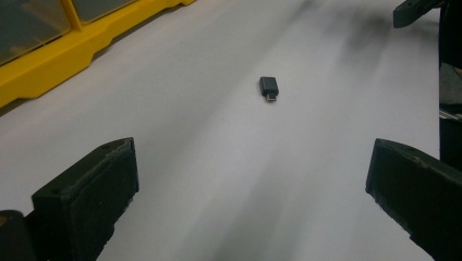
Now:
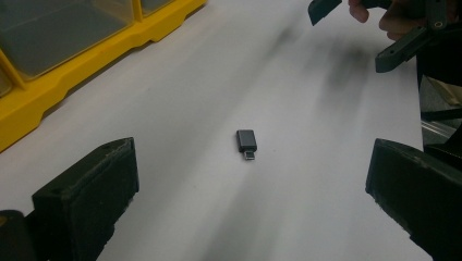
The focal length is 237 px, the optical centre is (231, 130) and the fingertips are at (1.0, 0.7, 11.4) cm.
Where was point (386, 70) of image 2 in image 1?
[403, 24]
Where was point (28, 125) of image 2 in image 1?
[80, 64]
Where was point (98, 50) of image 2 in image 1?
[139, 4]
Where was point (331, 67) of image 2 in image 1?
[352, 32]
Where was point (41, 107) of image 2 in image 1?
[93, 48]
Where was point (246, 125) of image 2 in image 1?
[269, 75]
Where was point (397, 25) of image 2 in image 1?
out of view
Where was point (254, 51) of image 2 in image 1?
[277, 16]
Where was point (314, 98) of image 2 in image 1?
[334, 57]
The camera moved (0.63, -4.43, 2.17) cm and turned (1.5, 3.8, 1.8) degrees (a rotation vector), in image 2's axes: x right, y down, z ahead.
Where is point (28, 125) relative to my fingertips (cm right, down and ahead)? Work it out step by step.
In image 1: (80, 64)
Lens distortion: small
Without the rotation = (80, 64) rotated by (-1.5, -3.8, -1.8) degrees = (56, 73)
Disparity in y = 73 − 125 = -52 px
Pixels from centre = 73 − 130 = -57 px
Depth = (focal length × move down − pixels from centre × move ahead) / disparity = (237 × (-4.43) − (-57) × 2.17) / (-52) = (-1049.91 − (-123.69)) / (-52) = -926.22 / (-52) = 17.8 cm
Right of the camera ≈ -15.4 cm
Down from the camera ≈ -0.4 cm
Offset = (right, down, depth) − fingertips = (-15.4, -0.4, 17.8) − (1.0, 0.7, 11.4) = (-16.4, -1.1, 6.4) cm
Is that point where the fingertips would close? no
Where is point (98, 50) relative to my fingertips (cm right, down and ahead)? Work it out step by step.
In image 1: (139, 4)
Lens distortion: small
Without the rotation = (139, 4) rotated by (-1.5, -3.8, -1.8) degrees = (118, 12)
Disparity in y = 12 − 50 = -38 px
Pixels from centre = 12 − 130 = -118 px
Depth = (focal length × move down − pixels from centre × move ahead) / disparity = (237 × (-4.43) − (-118) × 2.17) / (-38) = (-1049.91 − (-256.06)) / (-38) = -793.85 / (-38) = 20.9 cm
Right of the camera = (x − centre x) × depth / focal length = (98 − 231) × 20.9 / 237 = -11.7 cm
Down from the camera = (y − centre y) × depth / focal length = (50 − 130) × 20.9 / 237 = -7.1 cm
Offset = (right, down, depth) − fingertips = (-11.7, -7.1, 20.9) − (1.0, 0.7, 11.4) = (-12.7, -7.8, 9.5) cm
Is that point where the fingertips would close? no
